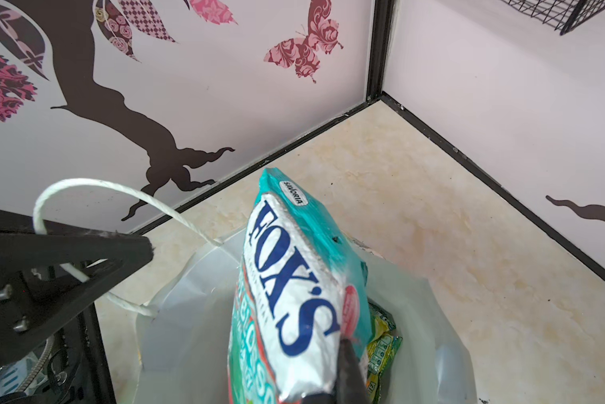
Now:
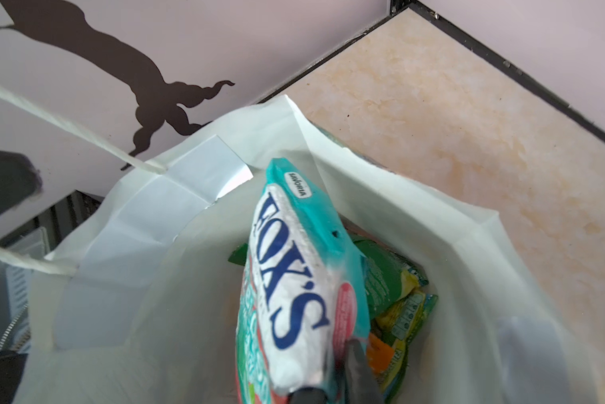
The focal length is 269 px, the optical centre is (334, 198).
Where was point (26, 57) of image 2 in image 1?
[67, 129]
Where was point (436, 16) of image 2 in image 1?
[402, 108]
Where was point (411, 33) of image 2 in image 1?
[382, 120]
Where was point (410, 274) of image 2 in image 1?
[382, 320]
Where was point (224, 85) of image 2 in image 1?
[226, 150]
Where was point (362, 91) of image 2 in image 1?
[343, 164]
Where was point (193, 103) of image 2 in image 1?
[197, 165]
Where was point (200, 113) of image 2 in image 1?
[201, 172]
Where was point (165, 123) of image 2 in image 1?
[170, 181]
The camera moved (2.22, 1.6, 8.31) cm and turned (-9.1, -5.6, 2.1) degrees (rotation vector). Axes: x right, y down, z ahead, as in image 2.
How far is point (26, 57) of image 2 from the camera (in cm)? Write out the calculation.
In image 1: (67, 129)
Lens distortion: small, but non-square pixels can throw off triangulation
Depth by eye ≈ 33.4 cm
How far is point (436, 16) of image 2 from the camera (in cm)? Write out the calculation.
In image 1: (402, 108)
Lens distortion: small, but non-square pixels can throw off triangulation
Depth by eye ≈ 54.3 cm
